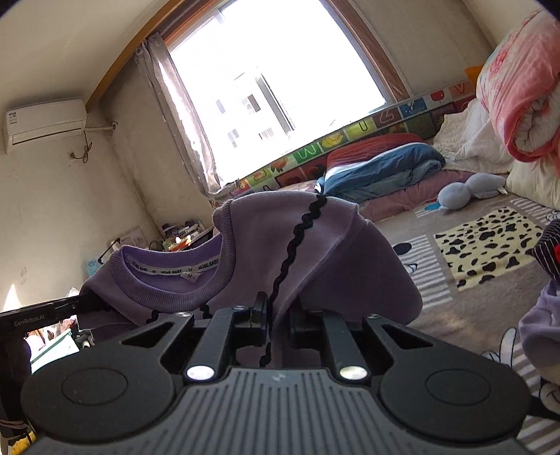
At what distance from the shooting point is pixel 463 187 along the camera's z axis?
67.6 centimetres

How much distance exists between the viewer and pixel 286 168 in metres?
1.568

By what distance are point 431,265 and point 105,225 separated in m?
2.214

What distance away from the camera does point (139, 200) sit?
2196 mm

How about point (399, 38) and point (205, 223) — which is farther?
point (205, 223)

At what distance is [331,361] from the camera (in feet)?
0.205

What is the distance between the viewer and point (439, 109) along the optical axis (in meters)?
1.116

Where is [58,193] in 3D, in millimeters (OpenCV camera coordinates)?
(-1729, -345, 1512)

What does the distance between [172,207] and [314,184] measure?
1.327m

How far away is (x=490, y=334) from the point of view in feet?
0.890

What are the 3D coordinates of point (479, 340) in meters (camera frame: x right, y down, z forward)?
(0.304, 0.155, 0.278)

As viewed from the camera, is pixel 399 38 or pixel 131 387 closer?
pixel 131 387

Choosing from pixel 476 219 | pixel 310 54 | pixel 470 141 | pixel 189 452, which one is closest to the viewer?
pixel 189 452

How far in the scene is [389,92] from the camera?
4.167 feet

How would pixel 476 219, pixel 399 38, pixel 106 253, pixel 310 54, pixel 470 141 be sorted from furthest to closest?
pixel 106 253 > pixel 310 54 > pixel 399 38 > pixel 470 141 > pixel 476 219

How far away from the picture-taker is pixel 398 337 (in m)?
0.072

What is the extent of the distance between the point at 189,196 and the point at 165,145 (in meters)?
0.476

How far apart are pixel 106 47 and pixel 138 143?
0.959 m

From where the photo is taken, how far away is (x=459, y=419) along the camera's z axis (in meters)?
0.034

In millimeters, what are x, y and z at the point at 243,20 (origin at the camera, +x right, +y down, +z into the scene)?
(-237, -1548, 1382)

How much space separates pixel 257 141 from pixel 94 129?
1645 millimetres

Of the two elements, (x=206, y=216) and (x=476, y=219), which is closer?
(x=476, y=219)

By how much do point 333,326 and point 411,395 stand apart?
3.8 cm
